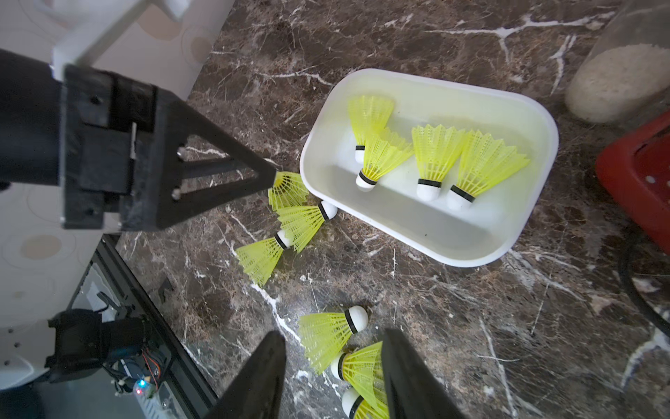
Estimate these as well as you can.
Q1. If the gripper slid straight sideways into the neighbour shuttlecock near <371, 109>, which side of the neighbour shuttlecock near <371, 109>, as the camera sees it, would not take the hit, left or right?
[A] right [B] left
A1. A

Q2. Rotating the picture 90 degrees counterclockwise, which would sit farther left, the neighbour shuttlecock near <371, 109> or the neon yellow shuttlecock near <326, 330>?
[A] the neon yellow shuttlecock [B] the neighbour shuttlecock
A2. B

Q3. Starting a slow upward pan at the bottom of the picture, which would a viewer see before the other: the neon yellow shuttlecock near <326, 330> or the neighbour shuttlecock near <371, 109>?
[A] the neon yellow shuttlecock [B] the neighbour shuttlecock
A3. A

